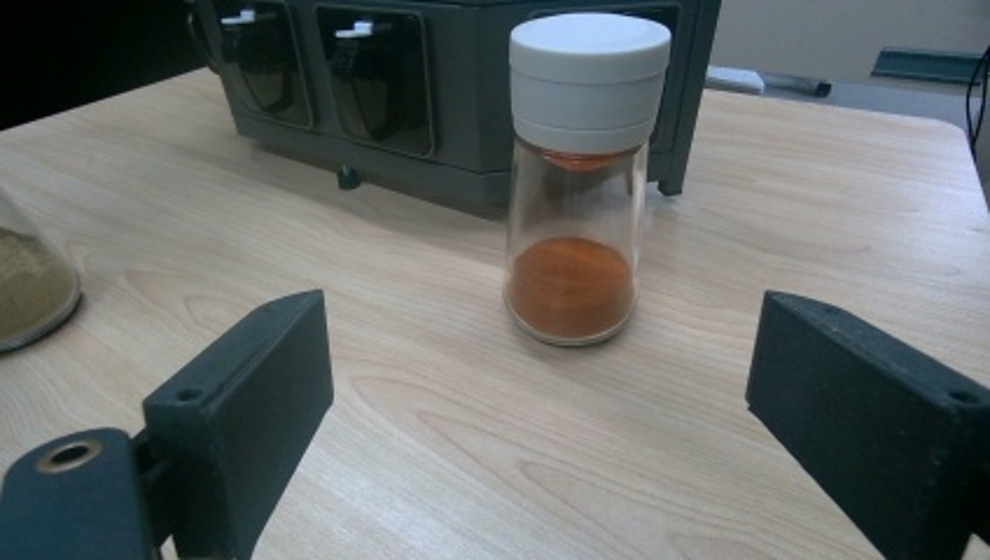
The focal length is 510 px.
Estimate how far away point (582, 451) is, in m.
0.175
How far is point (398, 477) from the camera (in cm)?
17.0
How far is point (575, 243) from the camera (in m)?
0.180
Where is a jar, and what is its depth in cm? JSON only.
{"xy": [589, 59], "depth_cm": 13.9}
